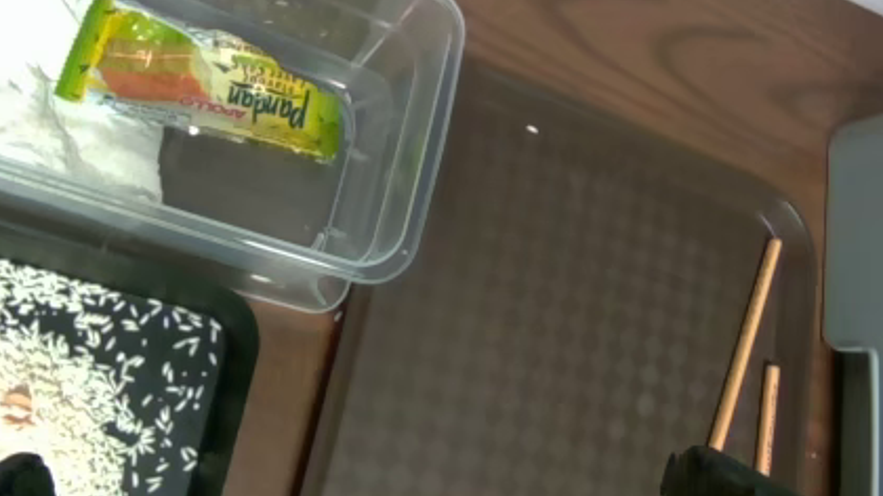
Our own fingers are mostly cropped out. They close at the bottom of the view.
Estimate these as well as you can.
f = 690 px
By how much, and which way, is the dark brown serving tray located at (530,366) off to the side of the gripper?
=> right by 99 mm
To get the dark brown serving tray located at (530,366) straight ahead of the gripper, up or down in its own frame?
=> down
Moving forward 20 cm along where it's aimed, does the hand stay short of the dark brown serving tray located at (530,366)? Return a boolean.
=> true
